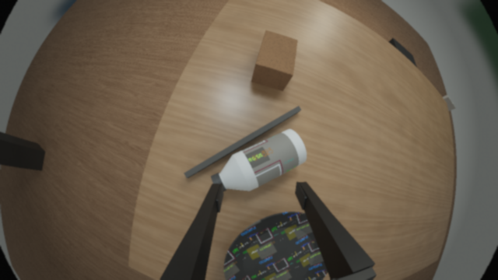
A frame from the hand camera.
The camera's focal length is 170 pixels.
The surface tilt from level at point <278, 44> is 0°.
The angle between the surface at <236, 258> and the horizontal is 30°.
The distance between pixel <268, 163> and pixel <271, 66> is 6 in.
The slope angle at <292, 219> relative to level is 30°.
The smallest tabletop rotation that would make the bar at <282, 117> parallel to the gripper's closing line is 31°.
